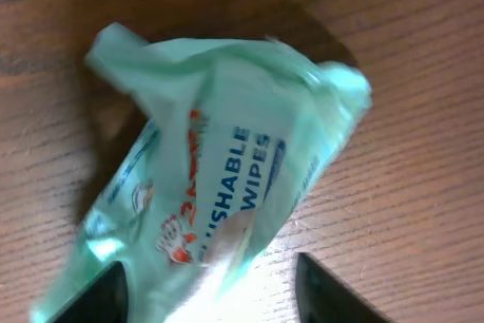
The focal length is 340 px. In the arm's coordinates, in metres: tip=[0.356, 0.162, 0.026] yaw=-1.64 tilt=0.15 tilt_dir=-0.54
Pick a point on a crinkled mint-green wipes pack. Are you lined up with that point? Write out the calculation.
Crinkled mint-green wipes pack: at (255, 111)
Where the gripper would land: (201, 288)
Offset right in the image ≈ 0.014 m
Offset up in the image ≈ 0.048 m
Image right, in the arm's axes = (cos(yaw), sin(yaw)) = (cos(-1.64), sin(-1.64)) = (-0.069, -0.998)
Image up, in the arm's axes = (-sin(yaw), cos(yaw)) = (0.998, -0.069)
Move = offset right · image right + offset up · image up = 0.014 · (-0.069, -0.998) + 0.048 · (0.998, -0.069) = (0.047, -0.017) m
Target = tip + move = (0.356, 0.162) + (0.047, -0.017) = (0.403, 0.145) m
Length of the move = √(0.047² + (-0.017)²) = 0.050 m
Lined up (within 0.02 m)? 0.050 ≥ 0.02, so no
